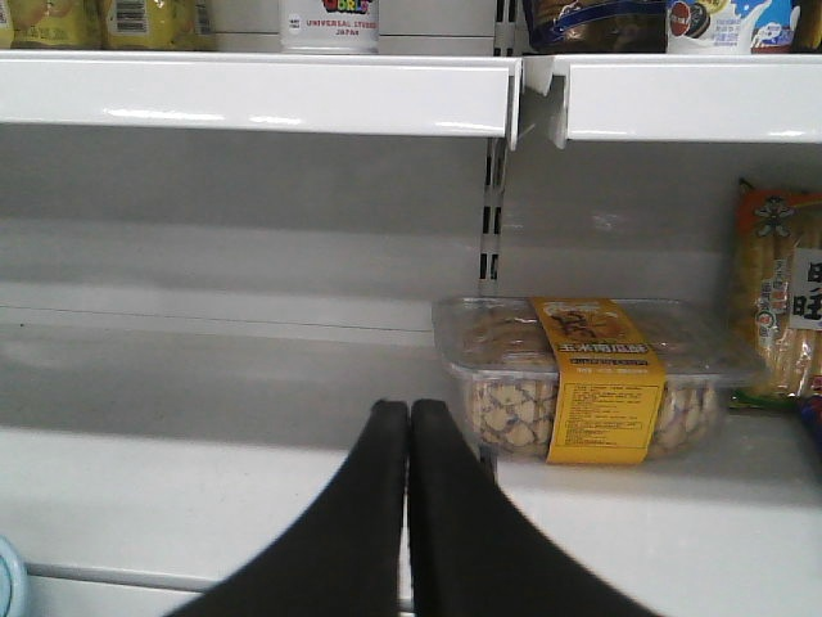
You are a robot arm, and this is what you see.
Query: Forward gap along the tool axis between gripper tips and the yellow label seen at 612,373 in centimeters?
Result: 29.2 cm.
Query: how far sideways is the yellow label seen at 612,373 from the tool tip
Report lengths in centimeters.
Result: Right 14.5 cm.
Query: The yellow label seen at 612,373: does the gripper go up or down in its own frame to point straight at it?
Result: Down.
